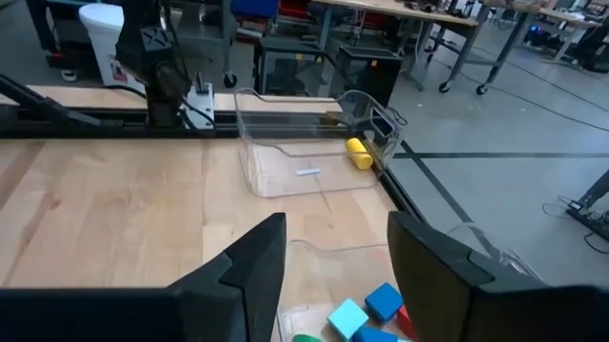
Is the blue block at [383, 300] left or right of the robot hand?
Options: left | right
right
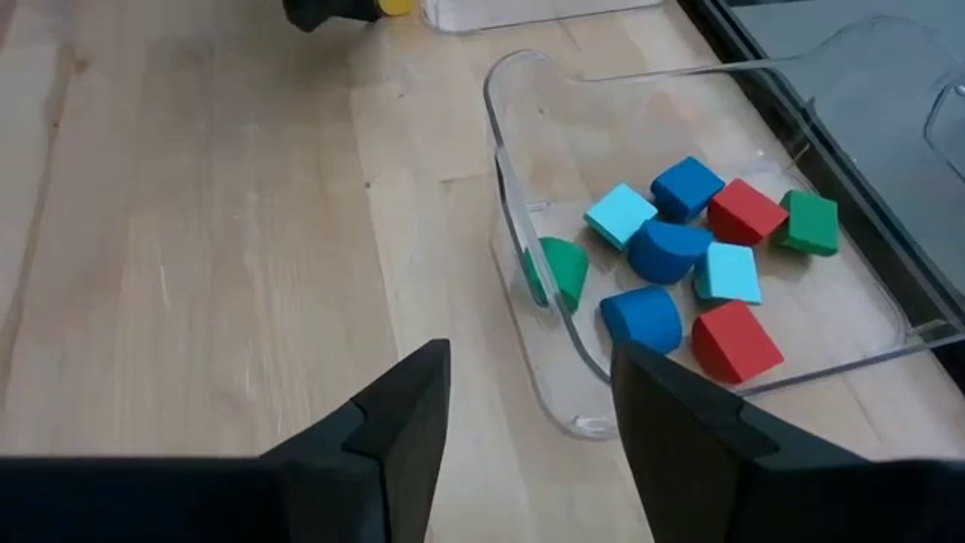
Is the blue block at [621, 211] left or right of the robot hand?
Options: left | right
right
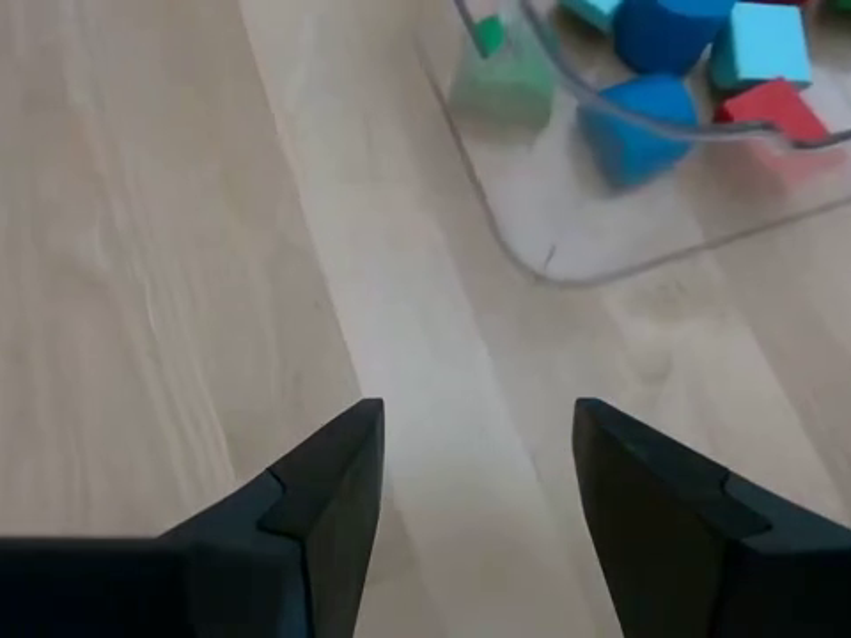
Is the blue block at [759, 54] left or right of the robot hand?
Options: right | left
right
